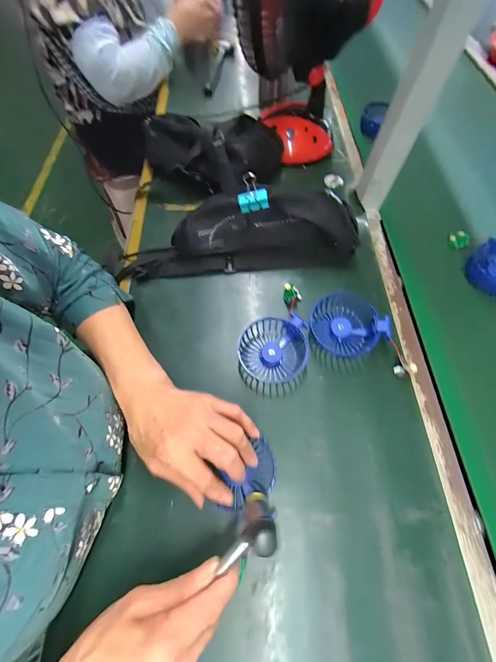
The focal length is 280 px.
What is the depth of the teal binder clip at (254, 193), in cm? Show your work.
Edge pixels: (250, 171), (250, 212)
Actual span ≈ 5.9 cm
Apparent span = 212 - 171 = 41 px
Distance from the camera = focal length × actual span / apparent span = 280 × 5.9 / 41 = 40.3 cm
